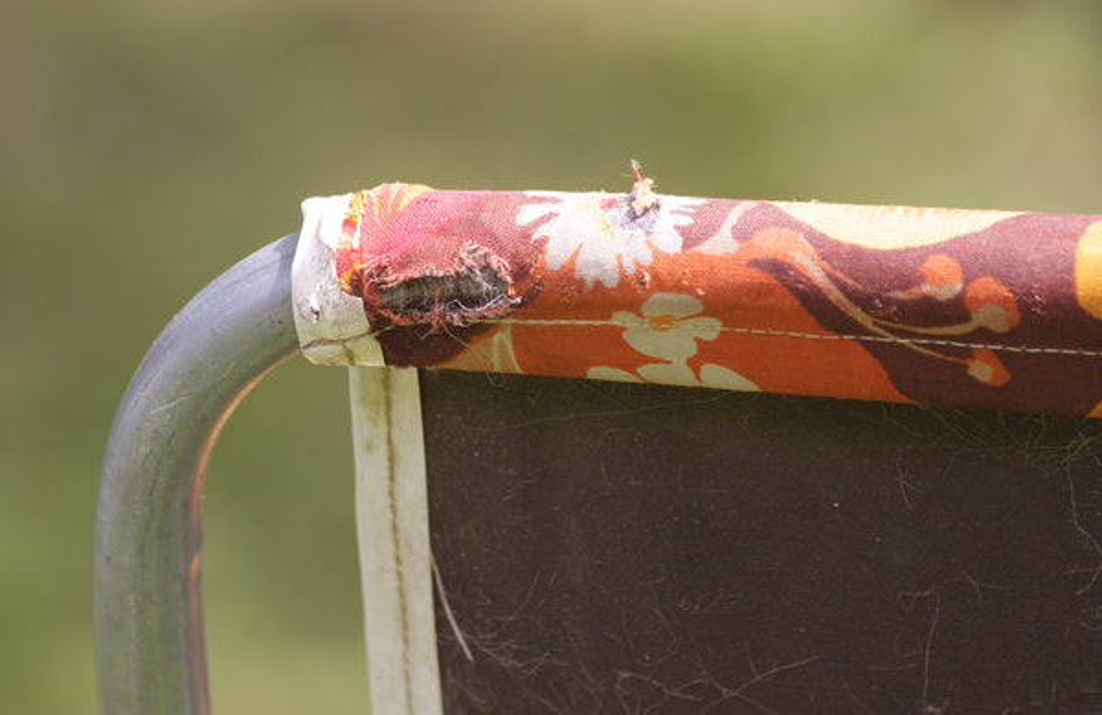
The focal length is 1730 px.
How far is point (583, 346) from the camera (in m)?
0.349
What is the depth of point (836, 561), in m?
0.359
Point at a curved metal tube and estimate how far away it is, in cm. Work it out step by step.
Pixel: (175, 484)
Opposite edges: (116, 712), (256, 252)
Apparent span = sqrt((256 - 116)^2 + (712 - 252)^2) = 481 px
Real span ≈ 10.1 cm
Distance from the camera = focal length * real span / apparent span = 1730 * 10.1 / 481 = 36.3 cm
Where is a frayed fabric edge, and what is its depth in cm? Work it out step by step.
Pixel: (324, 293)
Opposite edges: (311, 199), (340, 364)
Apparent span = sqrt((340 - 311)^2 + (364 - 199)^2) = 168 px
Real span ≈ 3.4 cm
Distance from the camera = focal length * real span / apparent span = 1730 * 3.4 / 168 = 35.0 cm
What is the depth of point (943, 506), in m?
0.349
